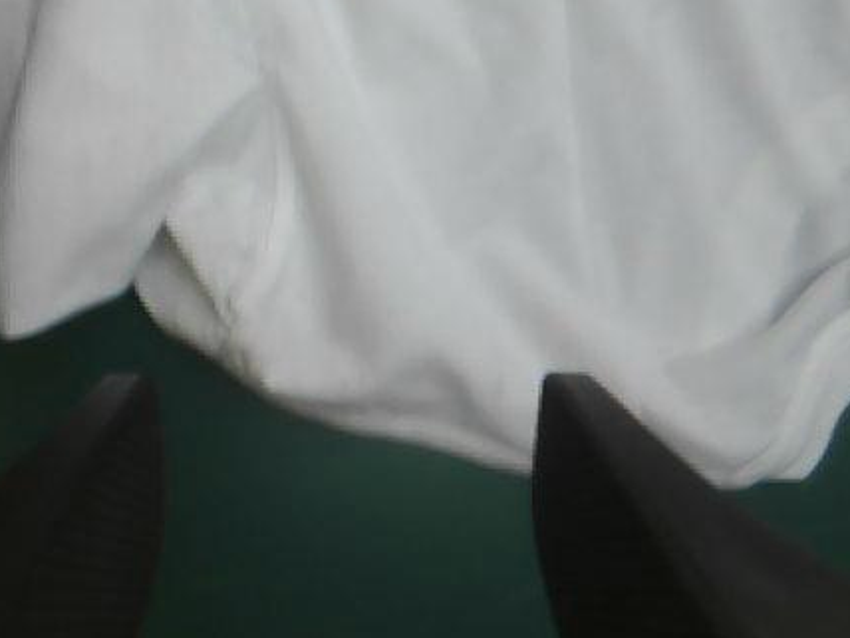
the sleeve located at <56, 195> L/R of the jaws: left
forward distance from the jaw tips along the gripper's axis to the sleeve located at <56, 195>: 14 cm
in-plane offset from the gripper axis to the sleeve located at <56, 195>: 8 cm to the left and 2 cm down
